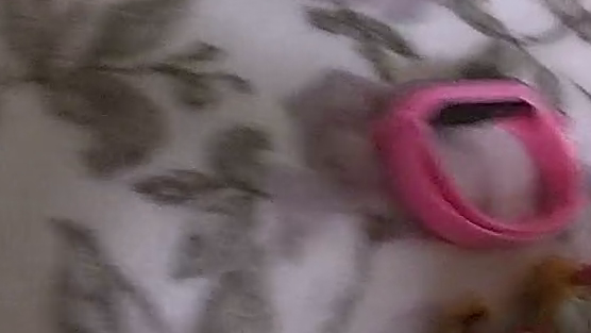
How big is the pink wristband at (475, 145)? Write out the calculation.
Real span ≈ 4.7 cm
Opposite edges: (468, 81), (488, 246)
Span in the image = sqrt((488 - 468)^2 + (246 - 81)^2) = 166 px
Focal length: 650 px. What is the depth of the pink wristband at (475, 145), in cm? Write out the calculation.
Distance from the camera = focal length * real span / span in the image = 650 * 4.7 / 166 = 18.4 cm
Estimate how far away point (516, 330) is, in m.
0.175
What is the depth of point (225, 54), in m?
0.179
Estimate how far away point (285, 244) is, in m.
0.166
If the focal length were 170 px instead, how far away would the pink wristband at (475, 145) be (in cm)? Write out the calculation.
Distance from the camera = focal length * real span / span in the image = 170 * 4.7 / 166 = 4.8 cm
